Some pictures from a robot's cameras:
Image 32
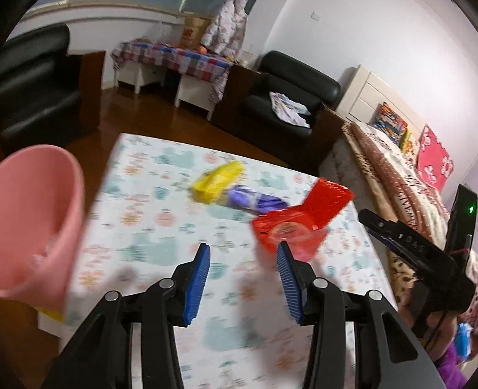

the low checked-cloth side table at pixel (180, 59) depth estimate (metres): 1.24
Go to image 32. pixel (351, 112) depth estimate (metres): 1.53
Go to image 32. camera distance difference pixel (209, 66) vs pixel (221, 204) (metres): 0.96
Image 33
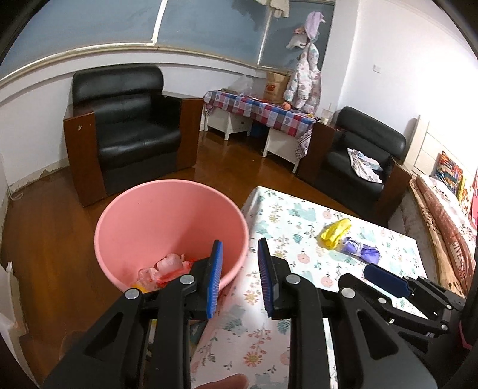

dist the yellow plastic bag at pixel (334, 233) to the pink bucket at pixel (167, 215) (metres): 0.33
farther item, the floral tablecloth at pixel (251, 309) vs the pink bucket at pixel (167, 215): pink bucket
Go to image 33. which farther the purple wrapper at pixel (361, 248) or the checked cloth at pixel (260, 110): checked cloth
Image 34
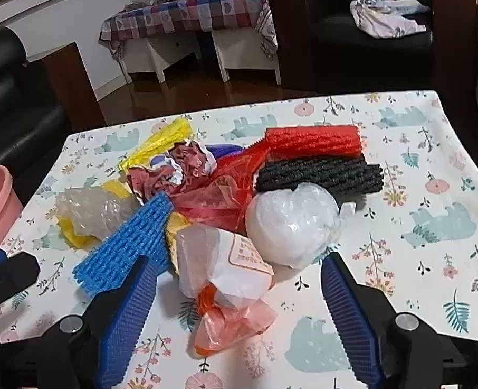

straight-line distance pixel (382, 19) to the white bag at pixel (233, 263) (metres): 1.33
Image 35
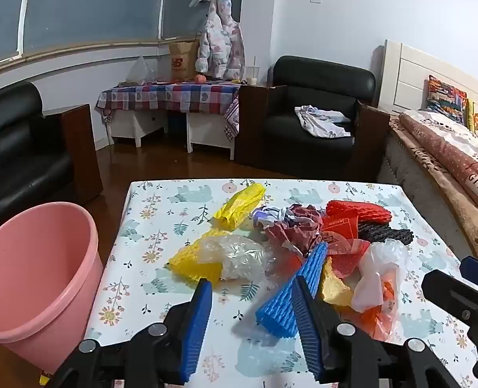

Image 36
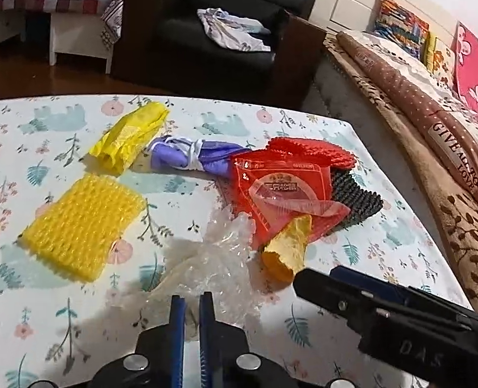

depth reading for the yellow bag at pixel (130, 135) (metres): 0.24
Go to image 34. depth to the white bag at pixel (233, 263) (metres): 0.17
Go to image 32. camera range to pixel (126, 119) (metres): 1.20
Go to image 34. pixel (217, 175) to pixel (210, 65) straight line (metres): 2.07
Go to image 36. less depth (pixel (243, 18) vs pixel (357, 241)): pixel (357, 241)
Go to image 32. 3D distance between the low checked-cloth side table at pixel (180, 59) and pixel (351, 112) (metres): 1.65
